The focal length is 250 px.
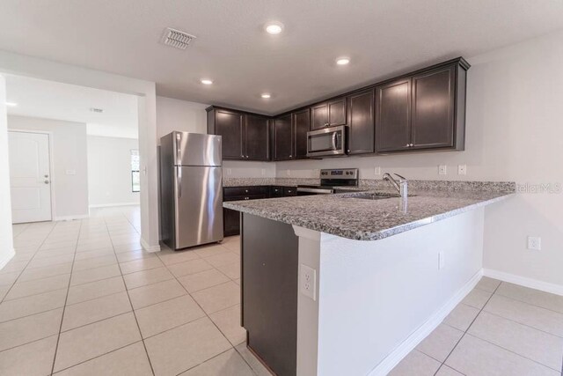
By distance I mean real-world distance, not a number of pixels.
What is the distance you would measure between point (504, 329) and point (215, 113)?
4.22m

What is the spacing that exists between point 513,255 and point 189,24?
146 inches

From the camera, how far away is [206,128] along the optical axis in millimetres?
4395

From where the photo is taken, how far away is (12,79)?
3348mm

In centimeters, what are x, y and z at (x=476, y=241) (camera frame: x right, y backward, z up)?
(198, -251, -55)

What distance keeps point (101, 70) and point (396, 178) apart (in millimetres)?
3886

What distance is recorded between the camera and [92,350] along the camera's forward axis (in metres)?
1.53

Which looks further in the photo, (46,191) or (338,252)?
(46,191)

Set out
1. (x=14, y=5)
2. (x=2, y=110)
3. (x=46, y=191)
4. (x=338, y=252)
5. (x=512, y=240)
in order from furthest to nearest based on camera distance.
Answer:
1. (x=46, y=191)
2. (x=2, y=110)
3. (x=512, y=240)
4. (x=14, y=5)
5. (x=338, y=252)

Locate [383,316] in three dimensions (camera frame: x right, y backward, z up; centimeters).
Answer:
(54, -132, -69)

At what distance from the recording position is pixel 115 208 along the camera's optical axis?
310 inches

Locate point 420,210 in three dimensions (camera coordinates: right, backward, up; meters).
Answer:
(0.68, -1.21, -0.11)

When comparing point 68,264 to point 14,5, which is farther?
point 68,264

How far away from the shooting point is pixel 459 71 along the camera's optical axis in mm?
2512

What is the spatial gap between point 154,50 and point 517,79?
3537mm

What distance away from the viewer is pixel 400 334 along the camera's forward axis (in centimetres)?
148

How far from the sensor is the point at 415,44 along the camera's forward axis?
2324 millimetres

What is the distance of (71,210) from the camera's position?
587 centimetres

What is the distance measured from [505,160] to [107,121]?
23.7ft

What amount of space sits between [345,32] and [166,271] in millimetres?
3000

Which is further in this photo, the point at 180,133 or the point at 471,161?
the point at 180,133

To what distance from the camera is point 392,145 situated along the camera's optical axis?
9.71ft

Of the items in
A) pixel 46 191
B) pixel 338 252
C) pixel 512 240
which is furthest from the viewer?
pixel 46 191
